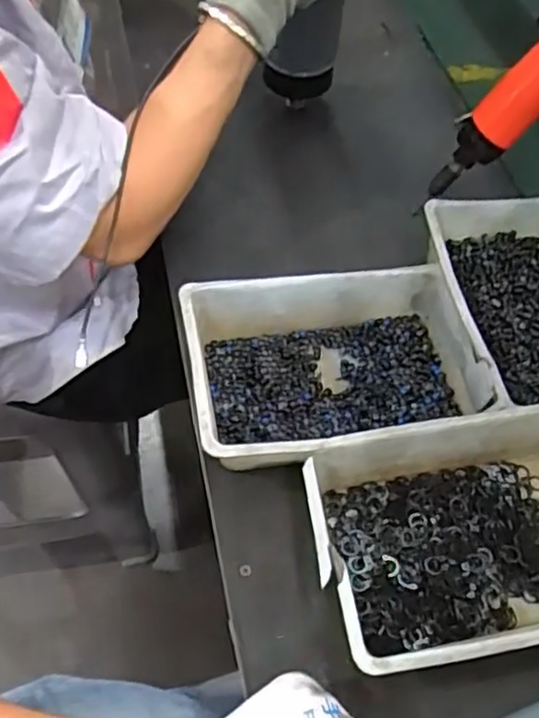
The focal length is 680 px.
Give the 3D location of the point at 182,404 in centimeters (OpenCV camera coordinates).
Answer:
(-17.0, 9.2, 132.9)

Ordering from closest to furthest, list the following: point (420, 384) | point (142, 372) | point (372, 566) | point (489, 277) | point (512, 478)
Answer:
point (372, 566), point (512, 478), point (420, 384), point (489, 277), point (142, 372)

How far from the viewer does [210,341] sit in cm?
51.8

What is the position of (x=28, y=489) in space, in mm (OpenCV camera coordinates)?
(-472, 259, 1330)

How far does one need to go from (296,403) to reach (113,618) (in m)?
0.835

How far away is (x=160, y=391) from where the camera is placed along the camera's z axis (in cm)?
72.1

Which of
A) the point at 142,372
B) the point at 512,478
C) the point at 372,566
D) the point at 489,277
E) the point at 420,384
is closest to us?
the point at 372,566

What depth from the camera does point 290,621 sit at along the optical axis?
39.7 cm

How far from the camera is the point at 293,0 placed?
21.06 inches

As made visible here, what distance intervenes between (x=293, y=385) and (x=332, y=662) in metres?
0.194

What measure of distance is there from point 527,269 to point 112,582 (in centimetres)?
90.0

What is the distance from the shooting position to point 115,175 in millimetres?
491

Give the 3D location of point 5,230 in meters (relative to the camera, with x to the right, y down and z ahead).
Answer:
(-0.174, -0.084, 0.461)

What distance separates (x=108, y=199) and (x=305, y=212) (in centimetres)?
22.5

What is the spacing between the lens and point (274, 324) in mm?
521

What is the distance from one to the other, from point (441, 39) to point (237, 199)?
50.0cm

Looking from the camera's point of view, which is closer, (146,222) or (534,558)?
(534,558)

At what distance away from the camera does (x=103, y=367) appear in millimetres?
699

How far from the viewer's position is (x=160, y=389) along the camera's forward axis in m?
0.719

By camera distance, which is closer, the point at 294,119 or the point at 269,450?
the point at 269,450

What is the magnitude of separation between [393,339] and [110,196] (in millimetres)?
236

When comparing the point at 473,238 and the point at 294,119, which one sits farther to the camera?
the point at 294,119

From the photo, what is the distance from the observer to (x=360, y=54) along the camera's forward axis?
822mm
